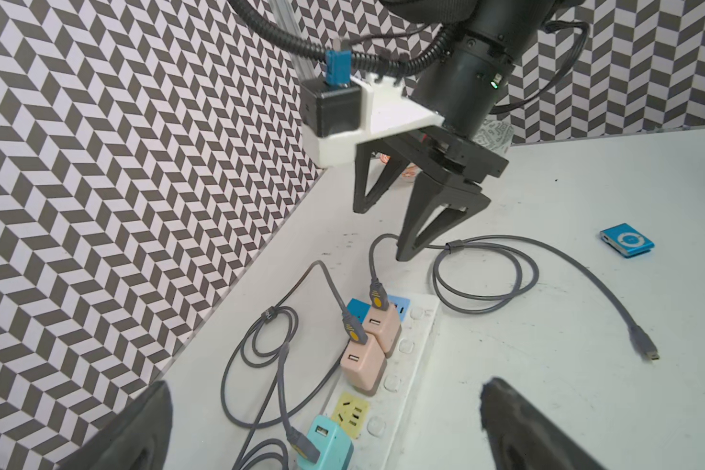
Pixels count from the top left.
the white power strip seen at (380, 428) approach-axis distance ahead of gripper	12.3 cm
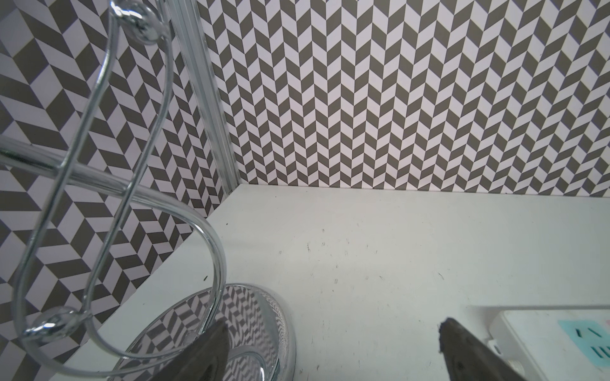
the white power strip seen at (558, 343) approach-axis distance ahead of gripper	5.9 cm
